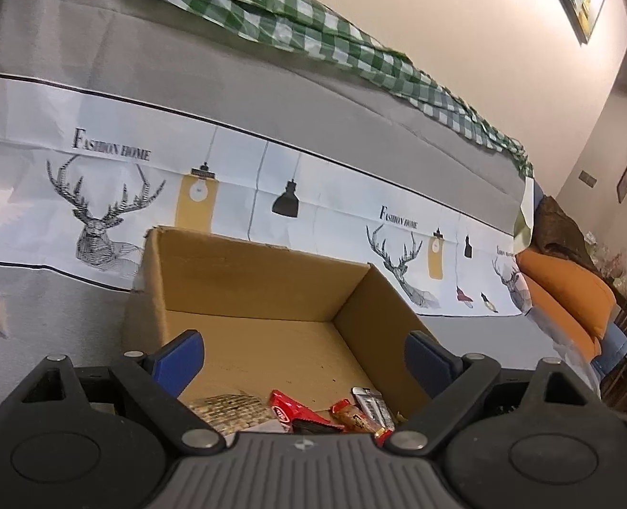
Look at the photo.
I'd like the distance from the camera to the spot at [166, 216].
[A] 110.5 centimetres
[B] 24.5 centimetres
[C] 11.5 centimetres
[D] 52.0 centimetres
D
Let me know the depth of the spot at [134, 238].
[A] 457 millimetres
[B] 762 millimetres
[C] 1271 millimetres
A
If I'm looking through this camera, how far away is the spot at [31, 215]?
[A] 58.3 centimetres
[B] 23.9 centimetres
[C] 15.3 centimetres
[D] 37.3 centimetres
D
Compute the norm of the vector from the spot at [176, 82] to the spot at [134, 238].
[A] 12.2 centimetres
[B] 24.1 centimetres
B
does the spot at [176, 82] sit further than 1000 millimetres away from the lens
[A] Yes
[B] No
B
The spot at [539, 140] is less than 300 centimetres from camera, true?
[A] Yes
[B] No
A
